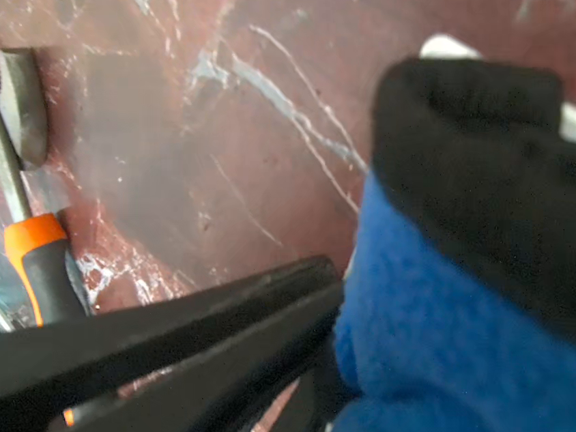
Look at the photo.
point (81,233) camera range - 8.2 in
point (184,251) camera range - 6.3 in
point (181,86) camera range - 5.3 in
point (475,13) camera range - 2.9 in
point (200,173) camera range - 5.5 in
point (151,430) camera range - 2.8 in
